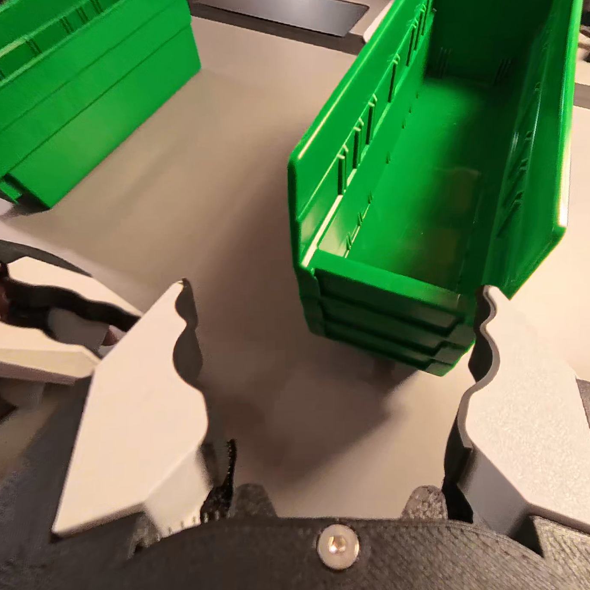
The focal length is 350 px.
The grey table seen at (217,147) and the black flat panel seen at (283,10): which of them is farther from the lens?
A. the grey table
B. the black flat panel
B

I'm trying to tell which is farther from the camera, pixel (84,237) or pixel (292,241).
A. pixel (84,237)
B. pixel (292,241)
A

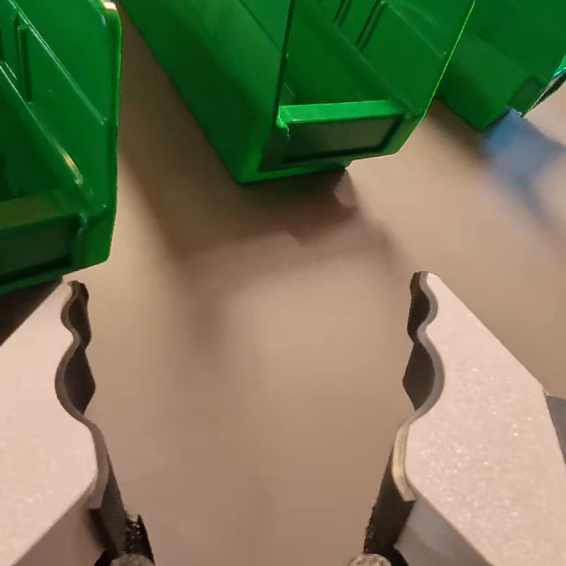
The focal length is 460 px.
Pixel (558,484) and the grey table seen at (445,249): which of them is farther from the lens?
A. pixel (558,484)
B. the grey table seen at (445,249)
B

I'm trying to tell which is farther from the camera, pixel (123,472) or pixel (523,342).
A. pixel (123,472)
B. pixel (523,342)
B

